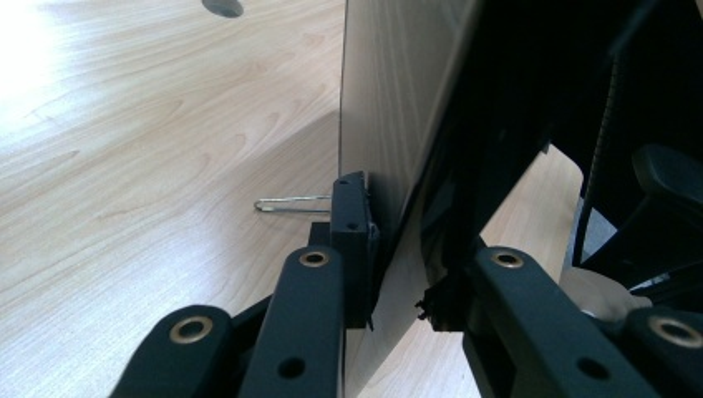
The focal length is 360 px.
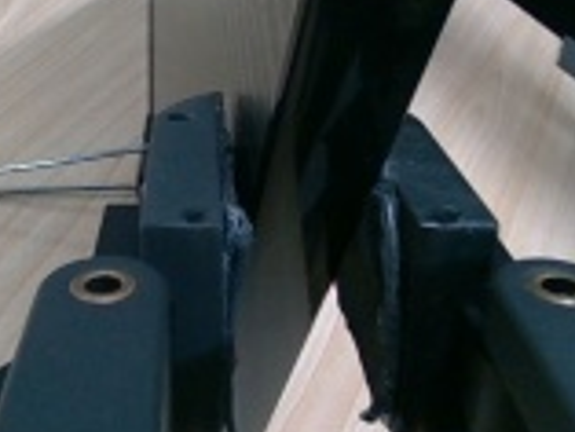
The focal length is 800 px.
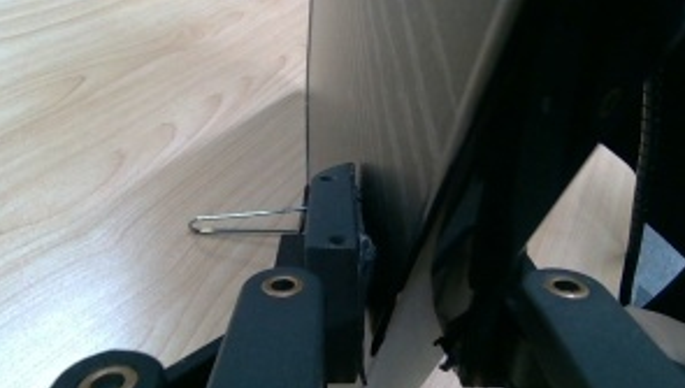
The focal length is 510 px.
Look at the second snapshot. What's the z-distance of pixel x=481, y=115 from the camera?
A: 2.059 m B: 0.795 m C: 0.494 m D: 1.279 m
C
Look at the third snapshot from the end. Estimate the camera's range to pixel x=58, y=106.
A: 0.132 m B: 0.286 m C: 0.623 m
B
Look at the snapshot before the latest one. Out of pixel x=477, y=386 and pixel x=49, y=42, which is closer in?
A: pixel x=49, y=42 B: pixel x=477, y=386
B
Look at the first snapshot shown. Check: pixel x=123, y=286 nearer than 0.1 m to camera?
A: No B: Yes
A
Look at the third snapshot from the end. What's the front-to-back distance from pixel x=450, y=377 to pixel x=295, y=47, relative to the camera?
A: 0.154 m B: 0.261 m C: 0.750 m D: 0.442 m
A
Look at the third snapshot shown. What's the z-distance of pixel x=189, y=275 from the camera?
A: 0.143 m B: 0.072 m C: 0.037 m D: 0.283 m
D
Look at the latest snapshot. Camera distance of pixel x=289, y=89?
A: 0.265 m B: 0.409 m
B
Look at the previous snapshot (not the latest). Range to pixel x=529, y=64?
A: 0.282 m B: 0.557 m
B
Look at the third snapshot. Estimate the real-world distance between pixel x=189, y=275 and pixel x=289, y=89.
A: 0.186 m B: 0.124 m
A
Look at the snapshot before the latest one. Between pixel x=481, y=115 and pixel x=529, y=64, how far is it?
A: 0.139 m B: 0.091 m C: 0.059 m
B
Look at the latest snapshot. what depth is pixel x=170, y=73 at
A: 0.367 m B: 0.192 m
A
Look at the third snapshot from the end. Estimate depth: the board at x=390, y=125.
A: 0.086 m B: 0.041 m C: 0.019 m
A
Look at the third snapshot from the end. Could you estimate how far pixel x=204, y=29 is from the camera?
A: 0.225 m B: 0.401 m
B
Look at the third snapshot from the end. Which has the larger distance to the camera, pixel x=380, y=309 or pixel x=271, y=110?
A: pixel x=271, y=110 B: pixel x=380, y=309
A
